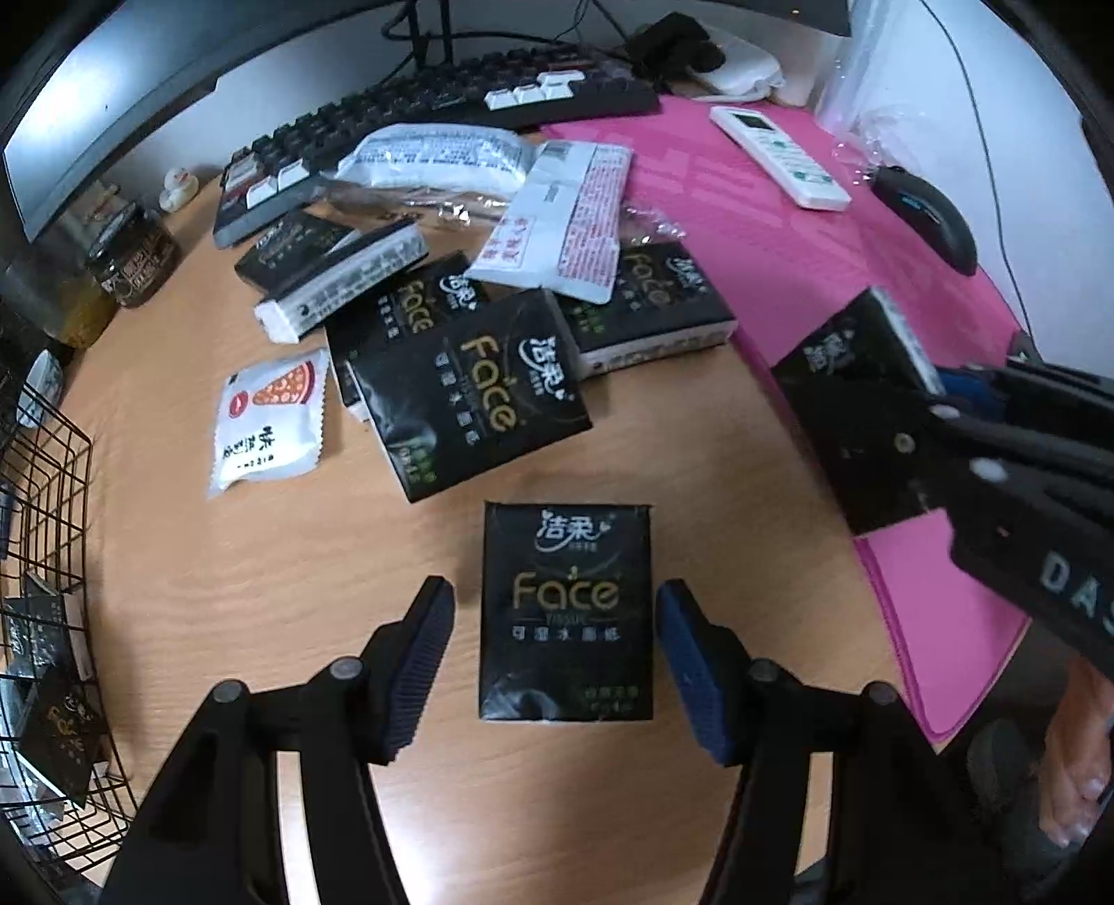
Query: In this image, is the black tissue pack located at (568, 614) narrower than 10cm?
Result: Yes
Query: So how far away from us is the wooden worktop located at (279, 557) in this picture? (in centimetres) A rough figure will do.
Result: The depth is 13cm.
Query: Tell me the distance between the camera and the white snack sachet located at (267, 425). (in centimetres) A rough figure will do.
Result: Estimated at 14cm.
